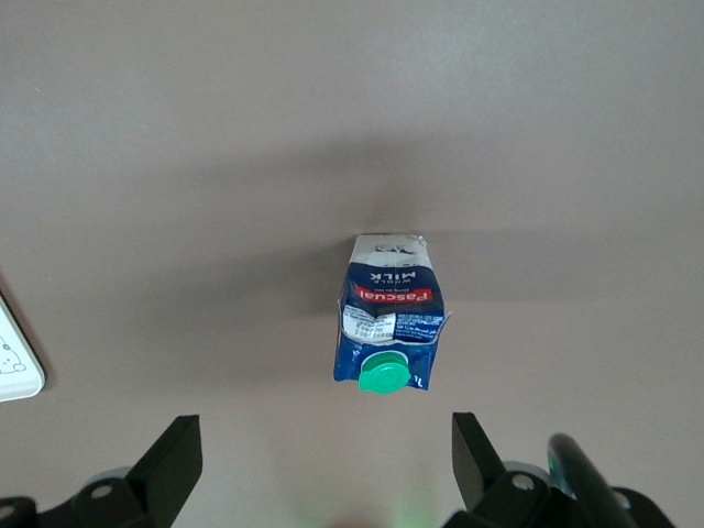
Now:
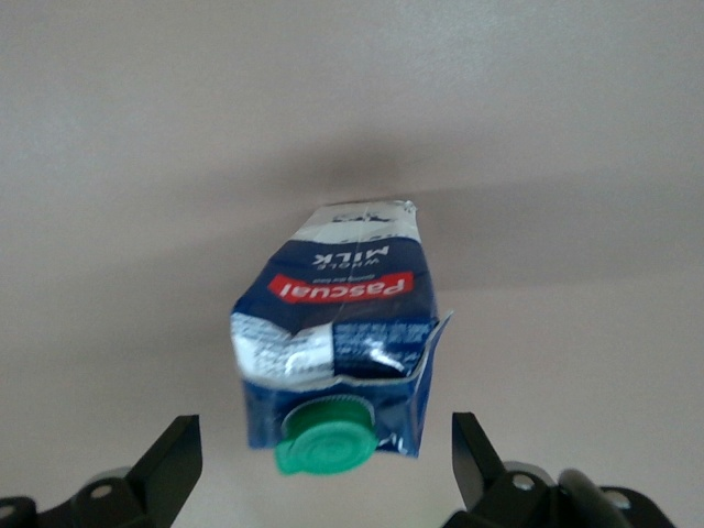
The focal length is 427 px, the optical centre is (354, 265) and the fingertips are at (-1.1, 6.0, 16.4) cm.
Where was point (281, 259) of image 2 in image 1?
[352, 275]
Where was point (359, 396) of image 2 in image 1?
[402, 352]
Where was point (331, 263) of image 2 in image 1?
[381, 279]
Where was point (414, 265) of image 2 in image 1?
[431, 284]
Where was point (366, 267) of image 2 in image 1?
[404, 284]
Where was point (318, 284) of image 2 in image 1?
[377, 292]
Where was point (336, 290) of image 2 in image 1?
[388, 296]
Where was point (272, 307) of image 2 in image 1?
[360, 303]
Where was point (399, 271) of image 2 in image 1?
[423, 287]
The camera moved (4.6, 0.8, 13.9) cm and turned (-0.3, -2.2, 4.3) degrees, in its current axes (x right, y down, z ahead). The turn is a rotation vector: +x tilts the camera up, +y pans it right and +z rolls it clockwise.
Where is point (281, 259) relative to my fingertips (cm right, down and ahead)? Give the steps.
In image 1: (352, 275)
Lens distortion: small
Corrected for the turn = (352, 275) rotated by (0.3, 2.2, -4.3) degrees = (369, 272)
Disparity in x = 369 − 281 = 88 px
Pixels from centre = 369 − 354 = 15 px
Depth = (focal length × move right − pixels from centre × move ahead) ÷ disparity = (427 × 4.6 − 15 × 13.9) ÷ 88 = (1964.2 − 208.5) ÷ 88 = 1755.7 ÷ 88 = 20.0 cm
Right of the camera = (x − centre x) × depth ÷ focal length = (281 − 354) × 20.0 ÷ 427 = -3.4 cm
Down from the camera = (y − centre y) × depth ÷ focal length = (259 − 265) × 20.0 ÷ 427 = -0.3 cm
From the fingertips = (right, down, depth) − fingertips = (-3.4, -0.3, 20.0) − (-1.1, 6.0, 16.4) = (-2.3, -6.3, 3.6) cm
Between the fingers? no
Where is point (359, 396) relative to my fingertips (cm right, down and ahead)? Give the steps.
In image 1: (402, 352)
Lens distortion: small
Corrected for the turn = (402, 352) rotated by (0.3, 2.2, -4.3) degrees = (425, 346)
Disparity in x = 425 − 359 = 66 px
Pixels from centre = 425 − 354 = 71 px
Depth = (focal length × move right − pixels from centre × move ahead) ÷ disparity = (427 × 4.6 − 71 × 13.9) ÷ 66 = (1964.2 − 986.9) ÷ 66 = 977.3 ÷ 66 = 14.8 cm
Right of the camera = (x − centre x) × depth ÷ focal length = (359 − 354) × 14.8 ÷ 427 = 0.2 cm
Down from the camera = (y − centre y) × depth ÷ focal length = (396 − 265) × 14.8 ÷ 427 = 4.5 cm
From the fingertips = (right, down, depth) − fingertips = (0.2, 4.5, 14.8) − (-1.1, 6.0, 16.4) = (1.3, -1.5, -1.6) cm
Between the fingers? maybe
